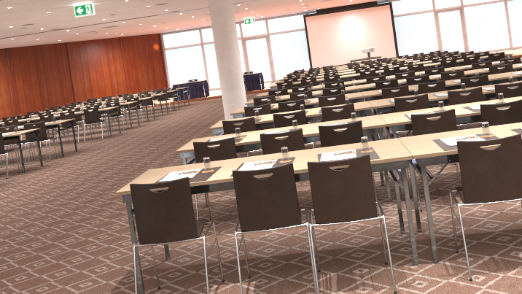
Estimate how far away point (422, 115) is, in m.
7.11
